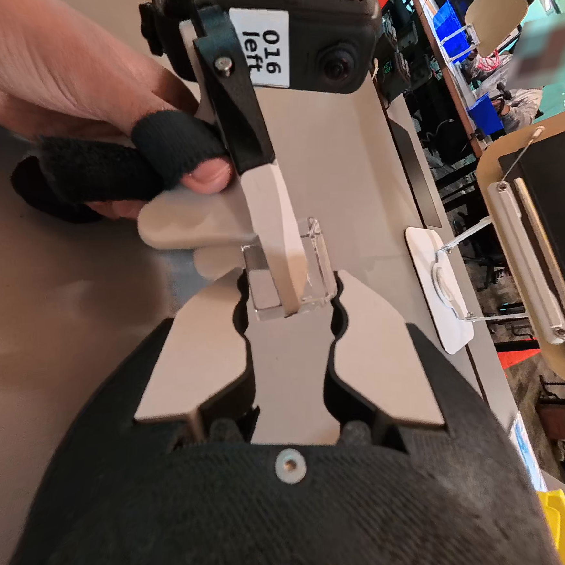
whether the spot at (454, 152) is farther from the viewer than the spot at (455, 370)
Yes.
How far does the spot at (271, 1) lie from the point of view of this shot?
13.4 centimetres.
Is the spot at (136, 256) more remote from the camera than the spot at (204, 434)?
Yes.
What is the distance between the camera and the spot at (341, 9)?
13.3 centimetres.
